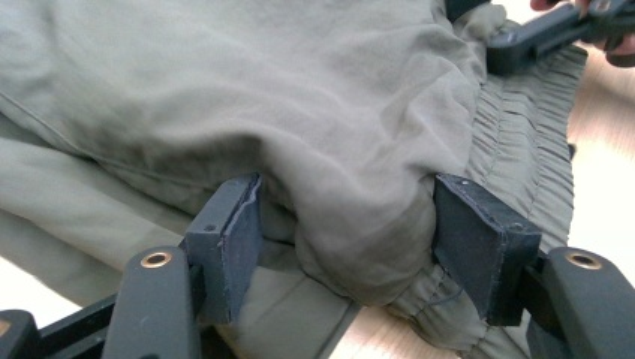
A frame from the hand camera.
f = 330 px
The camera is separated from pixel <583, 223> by seven inches.
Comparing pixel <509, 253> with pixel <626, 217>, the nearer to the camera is pixel <509, 253>.
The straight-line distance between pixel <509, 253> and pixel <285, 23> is five inches.
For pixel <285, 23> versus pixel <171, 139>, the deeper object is pixel <285, 23>.
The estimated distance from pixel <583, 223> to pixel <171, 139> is eight inches.
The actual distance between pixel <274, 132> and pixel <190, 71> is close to two inches.
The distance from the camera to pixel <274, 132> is four inches.
